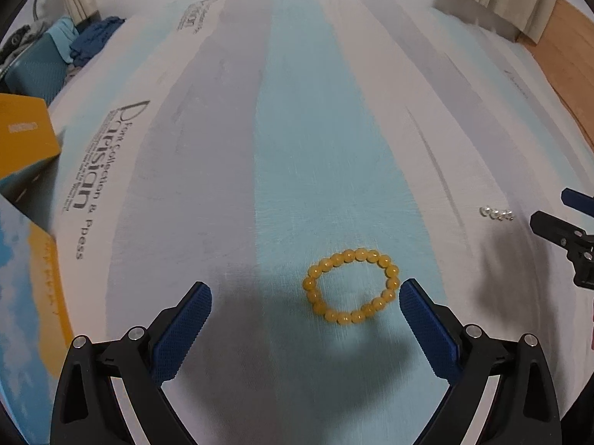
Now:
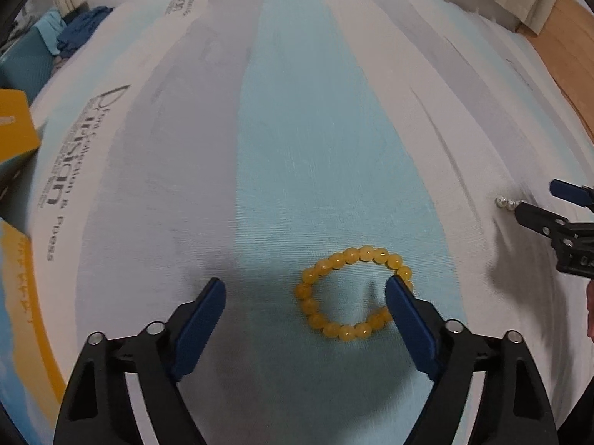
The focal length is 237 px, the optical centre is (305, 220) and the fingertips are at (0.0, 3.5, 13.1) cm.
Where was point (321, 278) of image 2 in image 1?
[324, 273]
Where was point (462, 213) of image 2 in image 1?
[447, 220]
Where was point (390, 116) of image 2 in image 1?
[383, 132]
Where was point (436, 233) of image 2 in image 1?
[422, 237]
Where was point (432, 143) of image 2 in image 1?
[421, 157]
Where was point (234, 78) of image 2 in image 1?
[248, 98]
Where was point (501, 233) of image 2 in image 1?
[484, 239]
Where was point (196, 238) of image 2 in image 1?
[220, 240]
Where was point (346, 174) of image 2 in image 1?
[344, 187]
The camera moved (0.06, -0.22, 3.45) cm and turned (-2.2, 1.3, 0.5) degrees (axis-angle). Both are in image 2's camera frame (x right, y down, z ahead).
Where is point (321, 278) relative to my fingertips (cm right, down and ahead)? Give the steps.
Same point in image 1: (324, 273)
Lens distortion: small
Without the rotation = (324, 273) rotated by (2.2, -1.3, -0.5) degrees = (319, 263)
Parallax in y = 263 - 278 = -15 px
Pixels from centre = 263 - 220 = 43 px
Depth = (focal length × move down - pixels from centre × move ahead) / parallax = (237 × (-0.22) - 43 × 3.45) / (-15) = (-52.14 - 148.35) / (-15) = -200.49 / (-15) = 13.4 cm
Right of the camera = (x - centre x) × depth / focal length = (321 - 305) × 13.4 / 237 = 0.9 cm
Down from the camera = (y - centre y) × depth / focal length = (278 - 220) × 13.4 / 237 = 3.3 cm
From the fingertips = (right, down, depth) - fingertips = (0.9, 3.3, 13.4) - (0.0, 3.5, 13.1) = (0.9, -0.2, 0.3) cm
Between the fingers? yes
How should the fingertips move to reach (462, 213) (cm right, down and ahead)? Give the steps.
Same point in image 1: (447, 220)
Lens distortion: too large to triangulate
Estimated depth ≈ 16.5 cm
Right of the camera ≈ 13.0 cm
Down from the camera ≈ -0.6 cm
From the fingertips = (right, down, depth) - fingertips = (13.0, -0.6, 16.5) - (0.0, 3.5, 13.1) = (13.0, -4.1, 3.4) cm
Between the fingers? no
